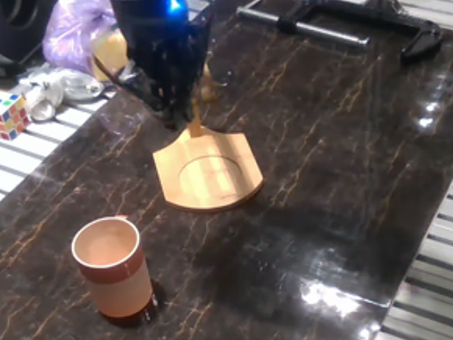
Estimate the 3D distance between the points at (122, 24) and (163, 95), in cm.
9.1
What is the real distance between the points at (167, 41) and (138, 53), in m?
0.04
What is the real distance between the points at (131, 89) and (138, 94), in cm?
1.1
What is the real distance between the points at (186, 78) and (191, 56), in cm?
3.6
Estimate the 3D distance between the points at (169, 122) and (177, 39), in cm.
9.6
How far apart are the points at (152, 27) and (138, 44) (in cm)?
2.8
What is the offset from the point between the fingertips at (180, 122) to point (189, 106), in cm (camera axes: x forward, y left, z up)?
-1.4, -1.3, 1.5
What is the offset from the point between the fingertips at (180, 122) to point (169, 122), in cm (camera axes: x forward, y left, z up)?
-2.4, 0.9, -0.5
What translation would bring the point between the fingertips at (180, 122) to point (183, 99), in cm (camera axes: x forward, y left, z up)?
-1.6, -0.6, 2.4
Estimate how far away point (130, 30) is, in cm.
71.4
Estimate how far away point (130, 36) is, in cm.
72.0
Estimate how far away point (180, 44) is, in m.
0.76
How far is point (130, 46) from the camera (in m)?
0.73
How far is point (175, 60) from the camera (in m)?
0.77
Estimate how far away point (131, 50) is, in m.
0.73
